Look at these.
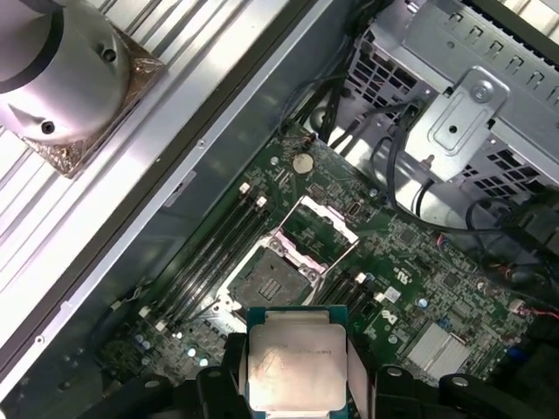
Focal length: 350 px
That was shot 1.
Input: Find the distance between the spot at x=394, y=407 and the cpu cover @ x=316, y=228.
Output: About 0.246 m.
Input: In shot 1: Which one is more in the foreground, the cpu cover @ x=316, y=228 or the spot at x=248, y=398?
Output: The nearer one is the spot at x=248, y=398.
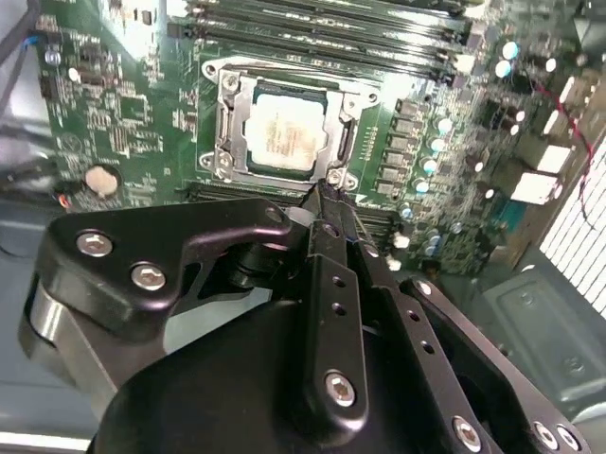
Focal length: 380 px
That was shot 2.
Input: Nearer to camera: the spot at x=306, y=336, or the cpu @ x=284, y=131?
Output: Closer: the spot at x=306, y=336
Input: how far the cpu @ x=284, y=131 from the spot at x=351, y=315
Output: Roughly 0.159 m.
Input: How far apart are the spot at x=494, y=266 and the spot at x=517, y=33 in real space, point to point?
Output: That's roughly 0.151 m.
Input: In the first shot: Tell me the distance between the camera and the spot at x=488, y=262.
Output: 0.324 m from the camera.
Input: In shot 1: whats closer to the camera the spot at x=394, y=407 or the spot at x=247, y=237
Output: Looks like the spot at x=394, y=407.
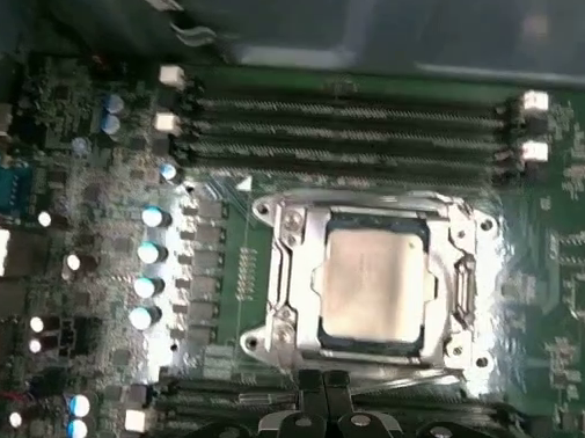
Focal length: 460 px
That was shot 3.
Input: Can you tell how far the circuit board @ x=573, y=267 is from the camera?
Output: 0.191 m, roughly.
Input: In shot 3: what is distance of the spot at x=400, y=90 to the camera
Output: Roughly 0.198 m from the viewpoint.
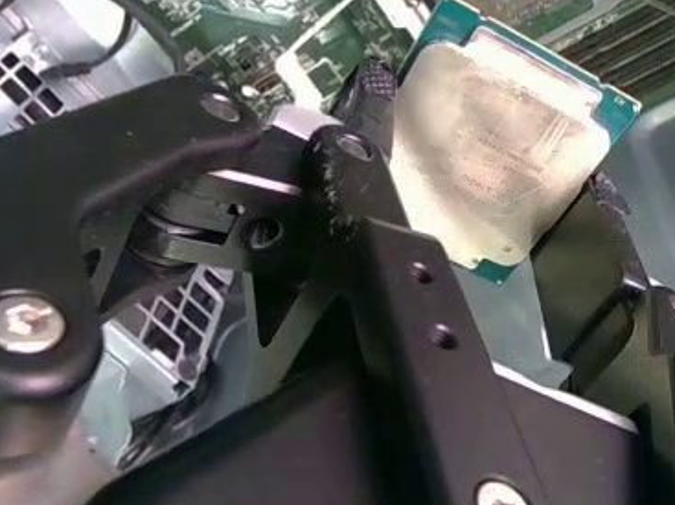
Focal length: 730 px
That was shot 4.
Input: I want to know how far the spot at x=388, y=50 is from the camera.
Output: The depth is 0.313 m.
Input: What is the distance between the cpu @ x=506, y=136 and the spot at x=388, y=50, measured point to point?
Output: Somewhere around 0.187 m.
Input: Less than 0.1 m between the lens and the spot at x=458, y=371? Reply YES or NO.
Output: YES
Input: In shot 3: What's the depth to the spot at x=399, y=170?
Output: About 0.195 m from the camera.
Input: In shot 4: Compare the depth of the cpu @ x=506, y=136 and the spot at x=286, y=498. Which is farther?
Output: That's the cpu @ x=506, y=136.
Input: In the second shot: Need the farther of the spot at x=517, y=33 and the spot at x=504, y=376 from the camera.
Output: The spot at x=517, y=33 lies farther out.
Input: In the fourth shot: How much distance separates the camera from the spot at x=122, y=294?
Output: Close to 0.098 m.
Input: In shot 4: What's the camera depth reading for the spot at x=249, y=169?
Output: Roughly 0.107 m.
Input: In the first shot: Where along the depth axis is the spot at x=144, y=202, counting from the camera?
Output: 0.189 m.
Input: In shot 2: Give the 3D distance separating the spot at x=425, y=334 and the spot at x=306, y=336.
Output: Roughly 0.033 m.
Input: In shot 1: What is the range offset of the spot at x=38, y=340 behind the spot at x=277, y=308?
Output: Close to 0.027 m.
